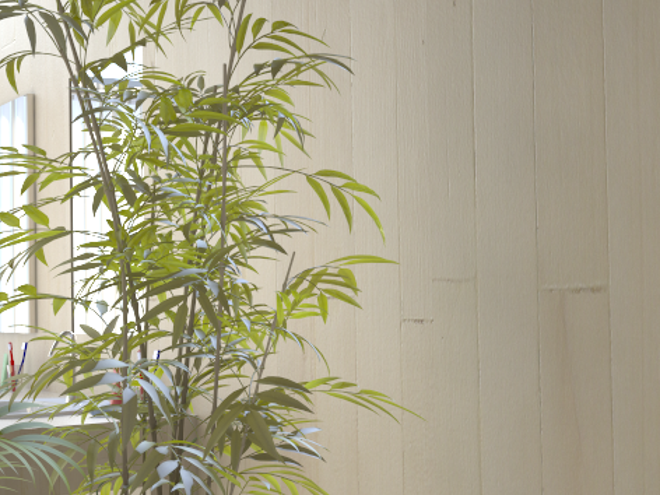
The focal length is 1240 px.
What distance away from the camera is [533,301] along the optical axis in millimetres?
2163

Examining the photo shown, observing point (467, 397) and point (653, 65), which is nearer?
point (653, 65)

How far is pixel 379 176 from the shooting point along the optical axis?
8.57ft

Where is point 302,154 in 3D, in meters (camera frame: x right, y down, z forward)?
(-0.06, -0.22, 2.90)

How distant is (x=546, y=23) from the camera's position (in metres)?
2.14

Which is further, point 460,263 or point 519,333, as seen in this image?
point 460,263

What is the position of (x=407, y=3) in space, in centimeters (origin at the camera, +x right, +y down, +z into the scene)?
(16, -50, 252)

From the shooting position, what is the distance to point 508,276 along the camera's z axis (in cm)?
223

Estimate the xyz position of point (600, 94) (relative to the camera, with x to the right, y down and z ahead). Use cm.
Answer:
(45, -25, 202)

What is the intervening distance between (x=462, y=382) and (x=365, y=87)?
698 mm

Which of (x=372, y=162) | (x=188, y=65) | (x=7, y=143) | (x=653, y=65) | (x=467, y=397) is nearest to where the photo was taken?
(x=653, y=65)

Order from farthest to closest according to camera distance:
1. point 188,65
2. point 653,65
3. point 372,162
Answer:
point 188,65, point 372,162, point 653,65

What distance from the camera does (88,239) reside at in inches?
164

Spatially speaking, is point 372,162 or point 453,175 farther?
point 372,162

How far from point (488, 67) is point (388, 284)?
1.76ft

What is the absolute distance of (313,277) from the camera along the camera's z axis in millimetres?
2384

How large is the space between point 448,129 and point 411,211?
0.20 m

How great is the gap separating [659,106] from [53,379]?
1.05 metres

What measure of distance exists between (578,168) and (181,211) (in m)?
0.81

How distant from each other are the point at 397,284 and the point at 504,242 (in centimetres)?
37

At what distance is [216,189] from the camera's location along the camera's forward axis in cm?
208

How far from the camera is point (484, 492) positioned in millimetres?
2287

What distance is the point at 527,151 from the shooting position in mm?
2180
